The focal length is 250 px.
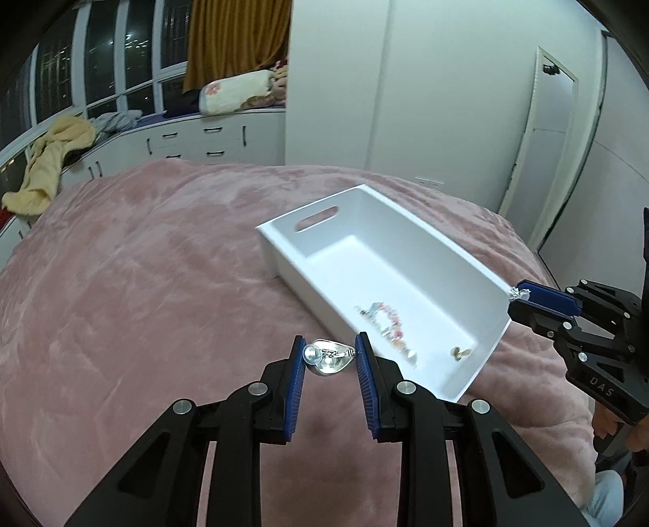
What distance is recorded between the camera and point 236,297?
32.6 centimetres

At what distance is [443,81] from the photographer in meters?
0.77

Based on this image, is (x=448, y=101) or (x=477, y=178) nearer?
(x=448, y=101)

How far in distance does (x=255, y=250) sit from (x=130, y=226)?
305 mm

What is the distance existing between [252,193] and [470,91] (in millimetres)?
1118

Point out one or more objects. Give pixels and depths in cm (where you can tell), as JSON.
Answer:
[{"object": "pink plush blanket", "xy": [122, 284], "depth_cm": 29.7}, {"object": "pearl", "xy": [329, 357], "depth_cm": 11.5}, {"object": "white wardrobe", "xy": [406, 101], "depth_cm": 88.1}, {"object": "beaded bracelet", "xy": [385, 322]}, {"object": "door", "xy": [548, 142]}]

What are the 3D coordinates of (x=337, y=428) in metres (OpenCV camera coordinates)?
(0.011, 0.155, 0.224)

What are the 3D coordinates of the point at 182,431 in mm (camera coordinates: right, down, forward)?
(-41, 44, 52)

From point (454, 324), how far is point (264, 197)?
429mm

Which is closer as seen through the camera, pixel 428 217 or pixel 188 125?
pixel 428 217

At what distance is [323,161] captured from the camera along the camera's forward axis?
3.485ft

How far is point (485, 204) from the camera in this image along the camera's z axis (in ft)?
3.99

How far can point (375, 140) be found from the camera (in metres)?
1.04

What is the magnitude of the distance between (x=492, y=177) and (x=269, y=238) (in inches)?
54.21

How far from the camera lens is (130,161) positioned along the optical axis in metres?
1.30

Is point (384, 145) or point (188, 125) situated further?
point (188, 125)

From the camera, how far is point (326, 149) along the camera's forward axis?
101.8 centimetres

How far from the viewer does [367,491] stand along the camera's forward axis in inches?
6.92
